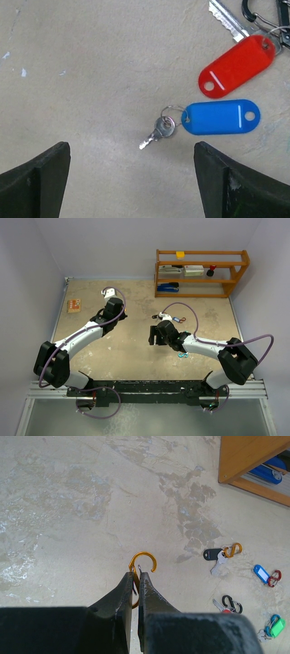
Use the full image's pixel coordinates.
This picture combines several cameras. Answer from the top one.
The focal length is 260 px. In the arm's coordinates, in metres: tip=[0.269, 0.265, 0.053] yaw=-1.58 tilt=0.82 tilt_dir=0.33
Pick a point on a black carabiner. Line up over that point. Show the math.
Black carabiner: at (285, 10)
Going straight down, the gripper lands at: (150, 135)
Offset right in the picture ≈ 0.080 m
Offset up in the picture ≈ 0.077 m
Picture right, in the arm's axes = (cos(yaw), sin(yaw)) = (cos(-1.58), sin(-1.58)) = (-0.009, -1.000)
Picture up, in the arm's axes = (-sin(yaw), cos(yaw)) = (1.000, -0.009)
Move = offset right · picture right + offset up · picture up = 0.080 · (-0.009, -1.000) + 0.077 · (1.000, -0.009) = (0.076, -0.081) m
Target = tip + move = (0.269, 0.265) + (0.076, -0.081) = (0.345, 0.184) m
Distance to move = √(0.076² + (-0.081)²) = 0.111 m
Already lined up (within 0.02 m)? 0.111 ≥ 0.02, so no
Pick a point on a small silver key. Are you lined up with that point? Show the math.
Small silver key: at (157, 134)
Going straight down, the gripper lands at: (150, 135)
Offset right in the picture ≈ 0.005 m
Offset up in the picture ≈ 0.001 m
Picture right, in the arm's axes = (cos(yaw), sin(yaw)) = (cos(-1.58), sin(-1.58)) = (-0.009, -1.000)
Picture up, in the arm's axes = (-sin(yaw), cos(yaw)) = (1.000, -0.009)
Move = offset right · picture right + offset up · picture up = 0.005 · (-0.009, -1.000) + 0.001 · (1.000, -0.009) = (0.001, -0.005) m
Target = tip + move = (0.269, 0.265) + (0.001, -0.005) = (0.270, 0.260) m
Distance to move = √(0.001² + (-0.005)²) = 0.005 m
Lined up (within 0.02 m)? 0.005 < 0.02, so yes
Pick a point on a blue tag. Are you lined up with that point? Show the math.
Blue tag: at (220, 116)
Going straight down, the gripper lands at: (150, 135)
Offset right in the picture ≈ 0.048 m
Offset up in the picture ≈ 0.015 m
Picture right, in the arm's axes = (cos(yaw), sin(yaw)) = (cos(-1.58), sin(-1.58)) = (-0.009, -1.000)
Picture up, in the arm's axes = (-sin(yaw), cos(yaw)) = (1.000, -0.009)
Move = offset right · picture right + offset up · picture up = 0.048 · (-0.009, -1.000) + 0.015 · (1.000, -0.009) = (0.015, -0.048) m
Target = tip + move = (0.269, 0.265) + (0.015, -0.048) = (0.284, 0.217) m
Distance to move = √(0.015² + (-0.048)²) = 0.050 m
Lined up (within 0.02 m)? 0.050 ≥ 0.02, so no
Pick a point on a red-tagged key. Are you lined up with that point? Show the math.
Red-tagged key: at (227, 16)
Going straight down, the gripper lands at: (150, 135)
Offset right in the picture ≈ 0.049 m
Offset up in the picture ≈ 0.077 m
Picture right, in the arm's axes = (cos(yaw), sin(yaw)) = (cos(-1.58), sin(-1.58)) = (-0.009, -1.000)
Picture up, in the arm's axes = (-sin(yaw), cos(yaw)) = (1.000, -0.009)
Move = offset right · picture right + offset up · picture up = 0.049 · (-0.009, -1.000) + 0.077 · (1.000, -0.009) = (0.077, -0.050) m
Target = tip + move = (0.269, 0.265) + (0.077, -0.050) = (0.346, 0.215) m
Distance to move = √(0.077² + (-0.050)²) = 0.092 m
Lined up (within 0.02 m)? 0.092 ≥ 0.02, so no
